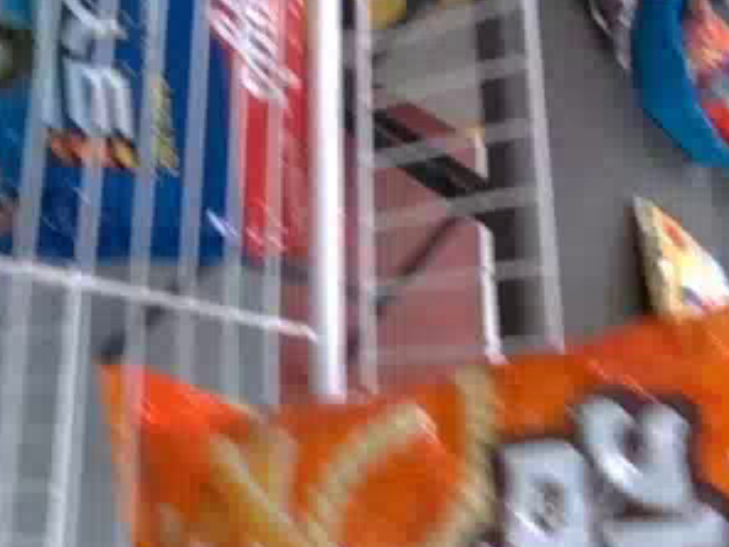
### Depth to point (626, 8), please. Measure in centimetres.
About 129.7 centimetres.

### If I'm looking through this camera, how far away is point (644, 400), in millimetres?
About 274 millimetres.

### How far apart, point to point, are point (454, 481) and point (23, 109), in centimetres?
About 22.3 centimetres.

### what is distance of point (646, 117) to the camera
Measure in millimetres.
About 1401 millimetres.

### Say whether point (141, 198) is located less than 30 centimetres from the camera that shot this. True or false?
False.

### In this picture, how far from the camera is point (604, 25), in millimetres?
About 1293 millimetres.

